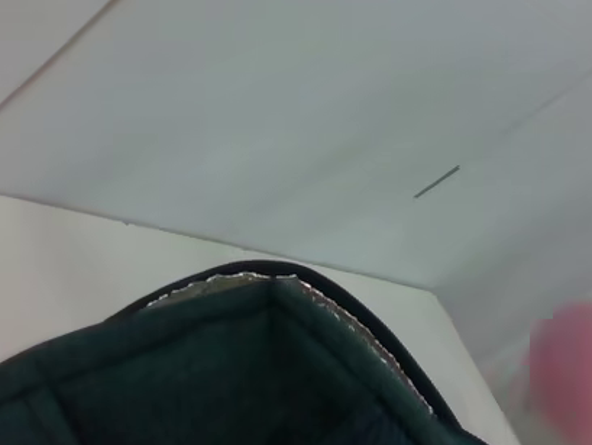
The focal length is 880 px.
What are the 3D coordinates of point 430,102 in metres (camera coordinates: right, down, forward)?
(0.086, -0.077, 0.565)

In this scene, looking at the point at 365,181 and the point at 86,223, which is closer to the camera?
the point at 86,223

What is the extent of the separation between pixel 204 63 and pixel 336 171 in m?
0.184

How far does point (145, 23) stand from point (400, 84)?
0.618 ft

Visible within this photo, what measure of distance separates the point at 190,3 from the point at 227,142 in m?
0.125

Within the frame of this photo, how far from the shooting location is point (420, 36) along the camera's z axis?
0.493 meters

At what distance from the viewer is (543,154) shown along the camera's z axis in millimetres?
723

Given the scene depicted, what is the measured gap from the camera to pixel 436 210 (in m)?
0.737

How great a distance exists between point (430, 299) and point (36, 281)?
54.7 cm

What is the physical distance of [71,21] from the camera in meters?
0.373

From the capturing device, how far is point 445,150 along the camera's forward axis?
639 millimetres

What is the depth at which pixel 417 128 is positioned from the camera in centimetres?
59.0

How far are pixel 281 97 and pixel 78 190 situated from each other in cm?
12.3

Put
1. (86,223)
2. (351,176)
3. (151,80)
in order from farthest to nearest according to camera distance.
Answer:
(351,176), (86,223), (151,80)

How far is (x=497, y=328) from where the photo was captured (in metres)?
1.199

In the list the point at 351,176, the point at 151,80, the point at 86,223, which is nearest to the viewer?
the point at 151,80

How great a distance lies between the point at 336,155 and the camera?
576 mm

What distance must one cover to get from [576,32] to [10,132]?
0.354m

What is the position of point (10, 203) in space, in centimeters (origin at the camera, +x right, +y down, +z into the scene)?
(-14.9, -1.0, 46.2)

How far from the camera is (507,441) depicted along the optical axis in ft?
2.835

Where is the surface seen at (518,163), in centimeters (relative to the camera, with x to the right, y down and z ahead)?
(18.1, -4.8, 71.8)

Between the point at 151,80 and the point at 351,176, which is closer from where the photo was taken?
the point at 151,80

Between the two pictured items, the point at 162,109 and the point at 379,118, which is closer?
the point at 162,109
